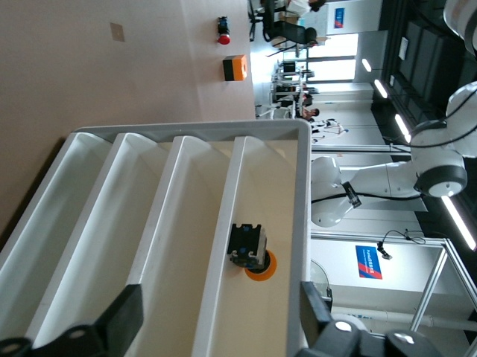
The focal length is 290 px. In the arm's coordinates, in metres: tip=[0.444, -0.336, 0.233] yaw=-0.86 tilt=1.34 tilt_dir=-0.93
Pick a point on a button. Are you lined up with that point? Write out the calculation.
Button: pixel (250, 251)
Going straight down, the gripper lands: left of the image
Offset right in the image ≈ 0.099 m
Offset up in the image ≈ -0.015 m
Image right, in the arm's axes = (cos(yaw), sin(yaw)) = (cos(-0.86), sin(-0.86)) = (0.652, -0.758)
Image up, in the arm's axes = (-sin(yaw), cos(yaw)) = (0.758, 0.652)
Move = offset right × image right + offset up × image up = 0.099 × (0.652, -0.758) + (-0.015) × (0.758, 0.652) = (0.053, -0.085) m
New position = tip + move = (0.444, -0.336) + (0.053, -0.085) = (0.497, -0.421) m
Distance to move = √(0.053² + (-0.085)²) = 0.100 m
Lined up (within 0.02 m)? 0.100 ≥ 0.02, so no
